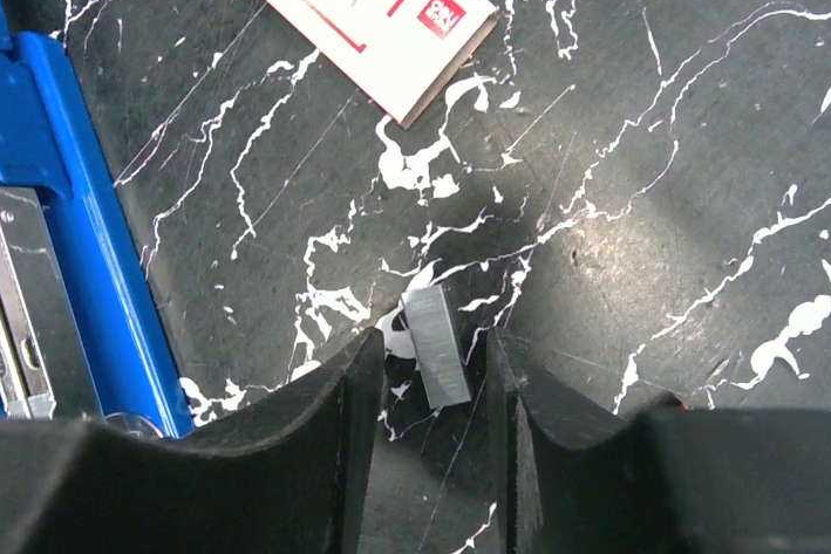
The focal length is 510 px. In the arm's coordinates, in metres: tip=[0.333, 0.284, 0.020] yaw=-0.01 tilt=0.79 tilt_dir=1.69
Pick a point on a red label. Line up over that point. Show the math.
Red label: at (445, 20)
Spot straight below the gripper: (434, 335)
Error right in the picture ≈ 0.006 m
Error up in the picture ≈ 0.086 m
Picture right, in the arm's axes = (cos(yaw), sin(yaw)) = (cos(-0.01), sin(-0.01)) = (1.000, -0.010)
Picture up, in the arm's axes = (-sin(yaw), cos(yaw)) = (0.010, 1.000)
Move = error right × picture right + error up × picture up = 0.006 × (1.000, -0.010) + 0.086 × (0.010, 1.000) = (0.007, 0.086) m
New position = tip + move = (0.333, 0.284) + (0.007, 0.086) = (0.340, 0.370) m
Length of the move = √(0.007² + 0.086²) = 0.086 m
Lined up before moving (within 0.02 m)? 0.086 ≥ 0.02, so no
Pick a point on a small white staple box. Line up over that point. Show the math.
Small white staple box: at (397, 38)
Spot straight below the gripper: (434, 335)
Error right in the picture ≈ -0.007 m
Error up in the picture ≈ 0.082 m
Picture right, in the arm's axes = (cos(yaw), sin(yaw)) = (cos(-0.01), sin(-0.01)) = (1.000, -0.010)
Picture up, in the arm's axes = (-sin(yaw), cos(yaw)) = (0.010, 1.000)
Move = error right × picture right + error up × picture up = -0.007 × (1.000, -0.010) + 0.082 × (0.010, 1.000) = (-0.006, 0.082) m
New position = tip + move = (0.333, 0.284) + (-0.006, 0.082) = (0.327, 0.366) m
Length of the move = √((-0.006)² + 0.082²) = 0.082 m
Lined up before moving (within 0.02 m)? 0.082 ≥ 0.02, so no
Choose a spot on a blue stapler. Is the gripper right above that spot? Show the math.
Blue stapler: at (28, 137)
Spot straight below the gripper: (434, 335)
Error right in the picture ≈ -0.113 m
Error up in the picture ≈ 0.058 m
Picture right, in the arm's axes = (cos(yaw), sin(yaw)) = (cos(-0.01), sin(-0.01)) = (1.000, -0.010)
Picture up, in the arm's axes = (-sin(yaw), cos(yaw)) = (0.010, 1.000)
Move = error right × picture right + error up × picture up = -0.113 × (1.000, -0.010) + 0.058 × (0.010, 1.000) = (-0.112, 0.059) m
New position = tip + move = (0.333, 0.284) + (-0.112, 0.059) = (0.221, 0.343) m
Length of the move = √((-0.112)² + 0.059²) = 0.127 m
Lined up (within 0.02 m)? 0.127 ≥ 0.02, so no
